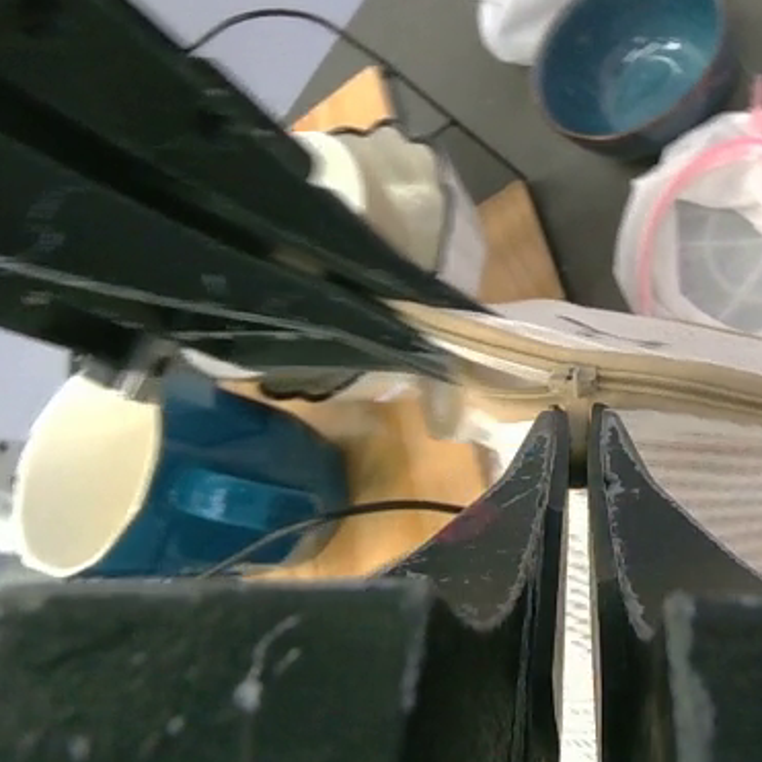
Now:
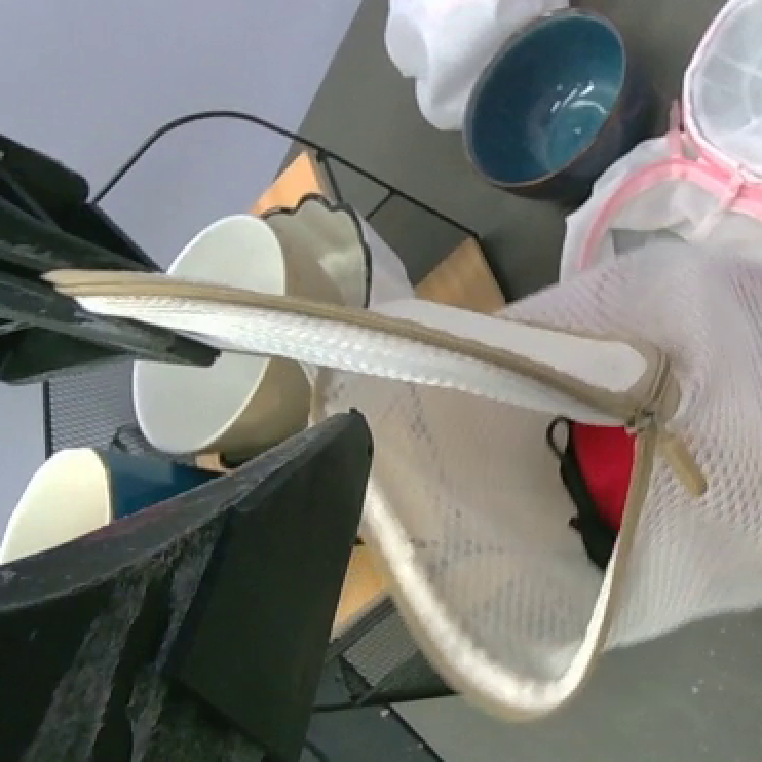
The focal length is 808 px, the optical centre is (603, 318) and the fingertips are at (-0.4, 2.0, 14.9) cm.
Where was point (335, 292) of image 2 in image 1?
[402, 224]
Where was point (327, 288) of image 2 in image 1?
[393, 218]
